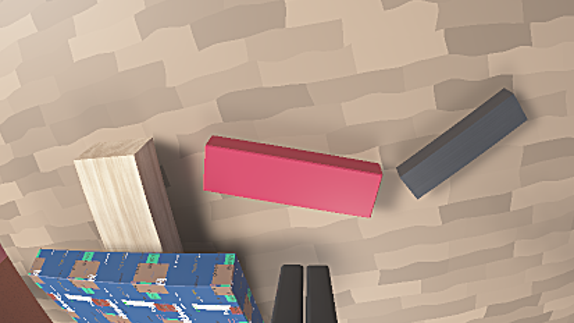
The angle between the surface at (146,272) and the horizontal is 73°.
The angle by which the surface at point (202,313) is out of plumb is 73°.
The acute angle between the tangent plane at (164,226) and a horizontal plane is 90°.
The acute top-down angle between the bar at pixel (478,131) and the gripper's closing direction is 42°.
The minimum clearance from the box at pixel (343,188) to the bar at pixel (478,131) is 12 mm.
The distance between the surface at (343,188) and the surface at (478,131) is 95 mm.
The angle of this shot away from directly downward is 25°.
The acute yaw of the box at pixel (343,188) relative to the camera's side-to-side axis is 8°.
